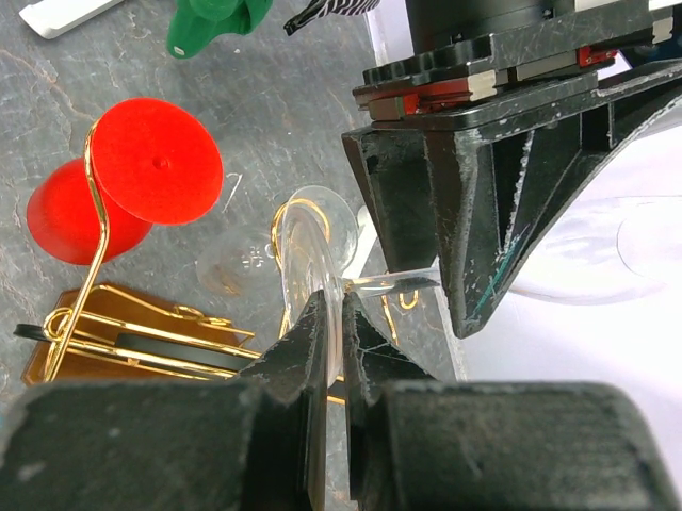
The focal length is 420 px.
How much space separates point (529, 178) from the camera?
0.459ft

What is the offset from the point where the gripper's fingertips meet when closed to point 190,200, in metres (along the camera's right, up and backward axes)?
(-0.088, 0.050, -0.097)

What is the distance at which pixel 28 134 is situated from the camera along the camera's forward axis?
0.438m

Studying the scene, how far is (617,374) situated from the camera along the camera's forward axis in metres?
0.627

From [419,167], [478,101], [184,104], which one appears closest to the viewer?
[478,101]

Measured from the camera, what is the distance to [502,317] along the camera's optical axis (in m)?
0.744

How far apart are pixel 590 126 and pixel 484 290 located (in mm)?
66

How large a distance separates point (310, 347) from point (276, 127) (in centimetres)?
60.9

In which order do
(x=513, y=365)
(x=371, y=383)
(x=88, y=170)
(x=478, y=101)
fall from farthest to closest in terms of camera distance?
(x=513, y=365), (x=88, y=170), (x=478, y=101), (x=371, y=383)

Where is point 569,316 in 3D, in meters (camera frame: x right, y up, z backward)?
(0.366, -0.096, -0.661)

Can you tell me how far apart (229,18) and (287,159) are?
20.9 cm

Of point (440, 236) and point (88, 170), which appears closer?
point (440, 236)

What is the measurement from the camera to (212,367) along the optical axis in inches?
9.49

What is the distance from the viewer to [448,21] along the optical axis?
5.27 inches

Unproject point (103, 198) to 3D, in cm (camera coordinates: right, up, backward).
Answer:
(-12.8, 3.2, -22.3)

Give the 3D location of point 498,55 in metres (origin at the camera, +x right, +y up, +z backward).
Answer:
(0.044, 0.056, -0.114)

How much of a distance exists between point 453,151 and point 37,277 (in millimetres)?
458

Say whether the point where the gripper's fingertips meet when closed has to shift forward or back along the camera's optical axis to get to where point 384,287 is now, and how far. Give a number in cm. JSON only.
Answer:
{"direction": "forward", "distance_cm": 2.2}

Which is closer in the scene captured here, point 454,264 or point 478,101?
point 478,101

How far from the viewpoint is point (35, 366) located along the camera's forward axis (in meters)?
0.398

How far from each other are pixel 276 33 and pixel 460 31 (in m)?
0.650

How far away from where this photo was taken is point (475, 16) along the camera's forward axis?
12.9 centimetres

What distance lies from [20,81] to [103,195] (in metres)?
0.348

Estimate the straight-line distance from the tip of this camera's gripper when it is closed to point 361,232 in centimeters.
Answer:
55.6

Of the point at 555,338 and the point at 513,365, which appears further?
the point at 513,365

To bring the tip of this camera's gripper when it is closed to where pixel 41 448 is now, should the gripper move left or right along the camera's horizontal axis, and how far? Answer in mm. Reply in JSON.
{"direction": "left", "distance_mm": 21}

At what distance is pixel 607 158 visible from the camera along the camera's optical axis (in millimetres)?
140
